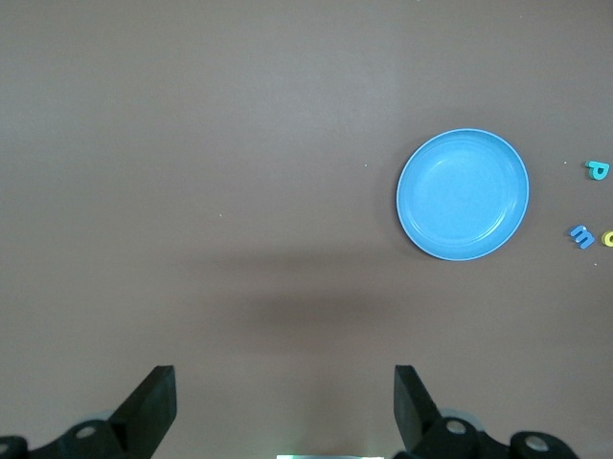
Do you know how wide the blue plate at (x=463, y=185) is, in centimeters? 19.4 cm
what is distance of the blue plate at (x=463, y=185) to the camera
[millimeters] 566 mm
